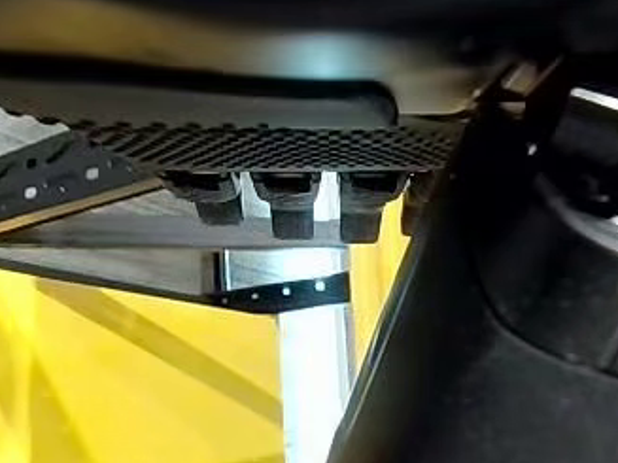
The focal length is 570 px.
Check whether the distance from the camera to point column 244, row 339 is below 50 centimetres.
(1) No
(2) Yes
1
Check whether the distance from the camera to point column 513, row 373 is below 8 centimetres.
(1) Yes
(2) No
1
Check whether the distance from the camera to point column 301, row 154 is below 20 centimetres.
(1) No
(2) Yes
2
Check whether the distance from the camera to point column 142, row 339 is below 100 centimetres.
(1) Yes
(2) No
1
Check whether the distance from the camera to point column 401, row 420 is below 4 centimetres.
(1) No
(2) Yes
1
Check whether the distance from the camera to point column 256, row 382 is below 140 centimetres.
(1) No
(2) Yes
2
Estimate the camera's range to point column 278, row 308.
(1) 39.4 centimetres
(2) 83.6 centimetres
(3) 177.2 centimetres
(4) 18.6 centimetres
2
